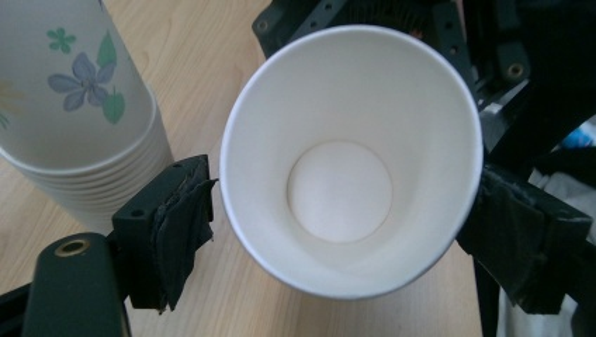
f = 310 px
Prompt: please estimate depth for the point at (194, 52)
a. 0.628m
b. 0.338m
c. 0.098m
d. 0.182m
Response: b

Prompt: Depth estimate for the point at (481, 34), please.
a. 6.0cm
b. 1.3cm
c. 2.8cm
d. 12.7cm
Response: d

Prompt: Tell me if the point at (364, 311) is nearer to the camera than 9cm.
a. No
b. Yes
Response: a

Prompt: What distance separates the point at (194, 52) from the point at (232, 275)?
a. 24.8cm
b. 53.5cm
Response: a

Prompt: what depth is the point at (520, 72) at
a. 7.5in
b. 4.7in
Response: b

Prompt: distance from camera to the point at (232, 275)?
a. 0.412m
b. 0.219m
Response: b

